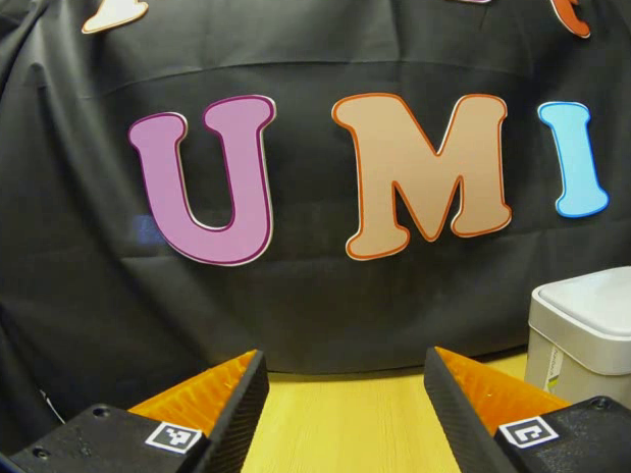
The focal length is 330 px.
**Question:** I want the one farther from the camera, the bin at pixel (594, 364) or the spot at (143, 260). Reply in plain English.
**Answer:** Between the bin at pixel (594, 364) and the spot at (143, 260), the one lying at greater depth is the spot at (143, 260).

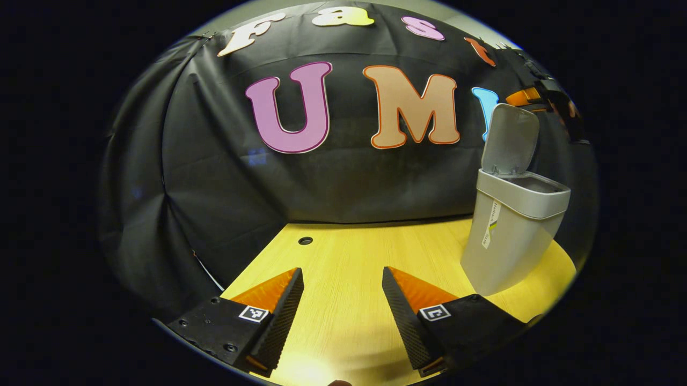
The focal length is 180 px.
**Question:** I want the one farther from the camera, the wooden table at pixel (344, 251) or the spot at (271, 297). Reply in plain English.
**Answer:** Between the wooden table at pixel (344, 251) and the spot at (271, 297), the one lying at greater depth is the wooden table at pixel (344, 251).

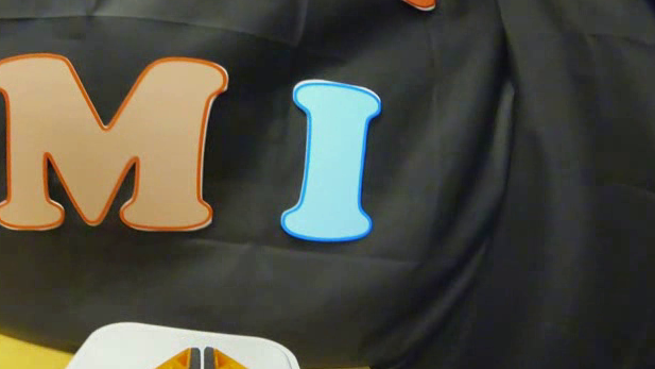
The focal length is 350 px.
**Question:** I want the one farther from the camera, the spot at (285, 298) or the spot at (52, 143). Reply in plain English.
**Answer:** Between the spot at (285, 298) and the spot at (52, 143), the one lying at greater depth is the spot at (285, 298).

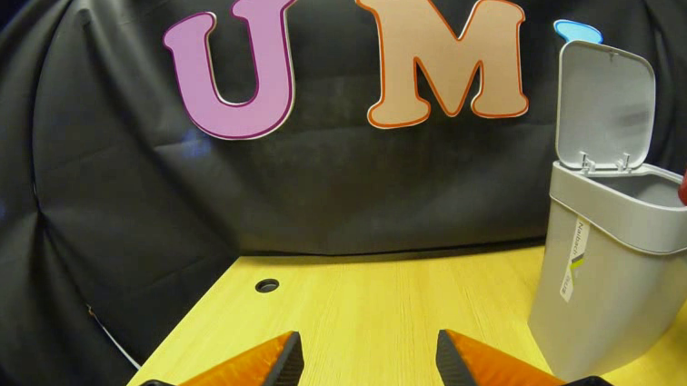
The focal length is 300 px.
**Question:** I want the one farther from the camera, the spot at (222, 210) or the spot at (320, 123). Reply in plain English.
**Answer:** Between the spot at (222, 210) and the spot at (320, 123), the one lying at greater depth is the spot at (222, 210).

